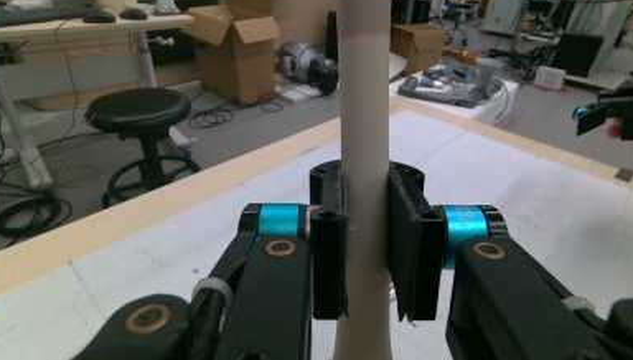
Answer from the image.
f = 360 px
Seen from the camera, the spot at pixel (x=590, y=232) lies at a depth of 0.4m.
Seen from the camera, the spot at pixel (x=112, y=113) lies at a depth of 1.1m.
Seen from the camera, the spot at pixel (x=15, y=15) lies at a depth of 1.3m.
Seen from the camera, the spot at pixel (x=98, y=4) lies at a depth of 1.5m.
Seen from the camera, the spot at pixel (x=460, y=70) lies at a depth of 2.5m.
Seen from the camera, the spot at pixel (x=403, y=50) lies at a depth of 2.8m.
